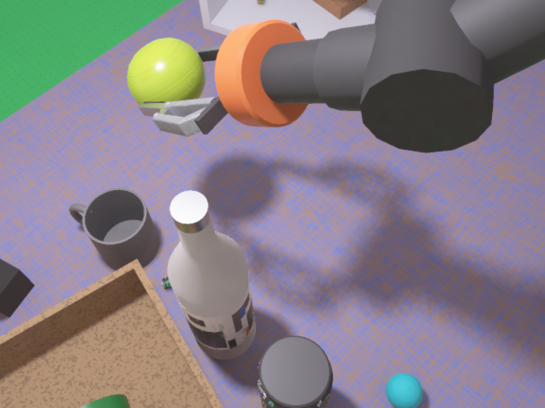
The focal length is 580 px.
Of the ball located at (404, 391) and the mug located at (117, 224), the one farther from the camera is the mug.
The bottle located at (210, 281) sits 523 mm from the camera.
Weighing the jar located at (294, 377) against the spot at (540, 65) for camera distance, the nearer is the jar located at (294, 377).
